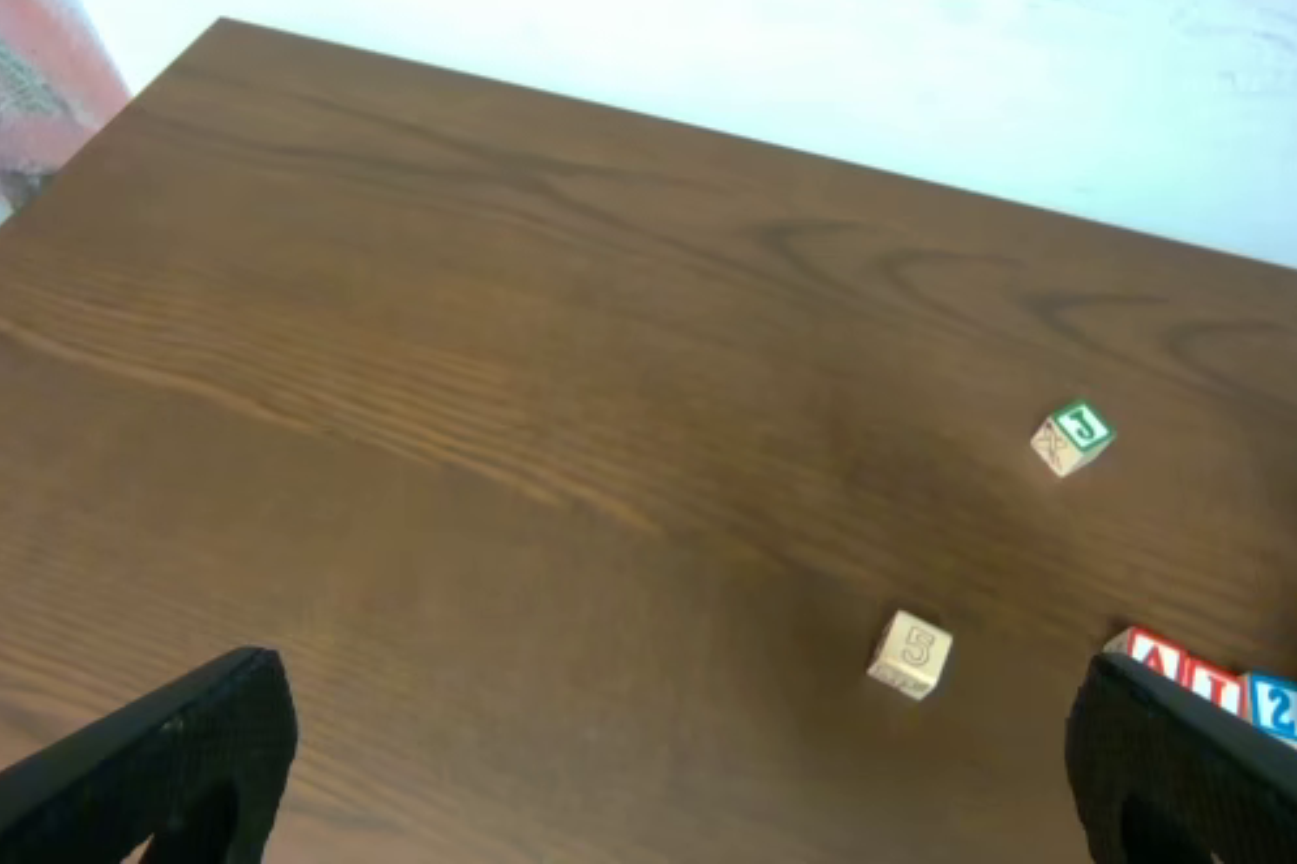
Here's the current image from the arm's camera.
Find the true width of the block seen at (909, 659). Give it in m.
It's about 0.03 metres across.
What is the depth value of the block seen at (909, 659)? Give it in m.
It's roughly 0.42 metres from the lens.
